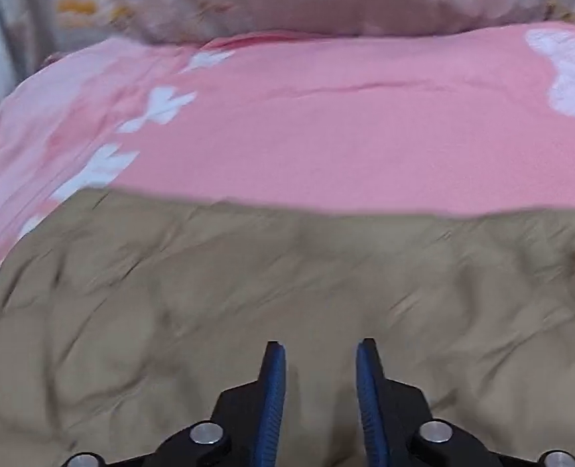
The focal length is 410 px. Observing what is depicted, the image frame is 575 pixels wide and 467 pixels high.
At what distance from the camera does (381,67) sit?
0.50 m

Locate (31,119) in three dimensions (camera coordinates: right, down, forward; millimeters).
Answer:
(-464, -208, 612)

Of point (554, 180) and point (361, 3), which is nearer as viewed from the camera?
point (554, 180)

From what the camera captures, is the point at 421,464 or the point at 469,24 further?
the point at 469,24

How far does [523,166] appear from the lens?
1.038 feet

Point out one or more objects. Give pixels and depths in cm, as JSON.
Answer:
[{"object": "pink blanket", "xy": [354, 127], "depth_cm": 41.8}]

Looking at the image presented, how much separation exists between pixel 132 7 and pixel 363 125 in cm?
58.4

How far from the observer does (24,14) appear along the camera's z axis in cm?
62.7

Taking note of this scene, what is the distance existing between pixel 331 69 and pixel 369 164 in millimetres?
230

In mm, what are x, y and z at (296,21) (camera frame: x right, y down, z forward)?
(9, -372, 651)

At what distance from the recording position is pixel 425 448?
2.50 inches

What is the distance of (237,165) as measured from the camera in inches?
16.52

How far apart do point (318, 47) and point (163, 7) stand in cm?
33.0

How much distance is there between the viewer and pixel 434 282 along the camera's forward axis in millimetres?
196

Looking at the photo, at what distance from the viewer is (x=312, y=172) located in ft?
1.24

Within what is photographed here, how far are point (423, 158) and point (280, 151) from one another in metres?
0.15

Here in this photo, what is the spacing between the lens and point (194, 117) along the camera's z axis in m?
0.54

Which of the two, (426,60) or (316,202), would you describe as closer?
(316,202)
